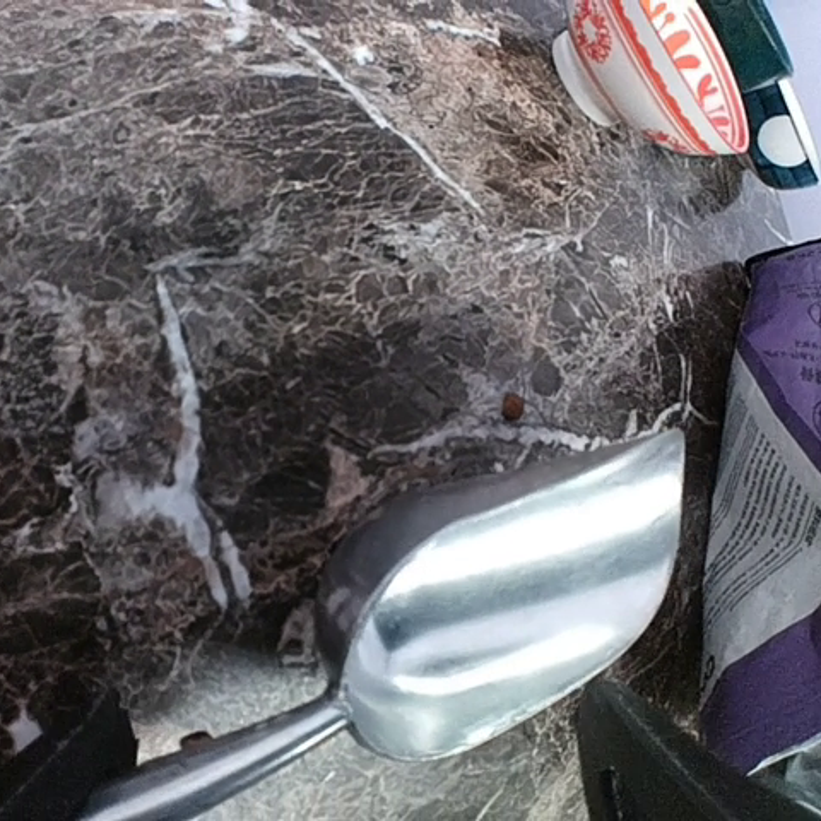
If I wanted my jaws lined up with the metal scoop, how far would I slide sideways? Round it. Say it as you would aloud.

Right two centimetres

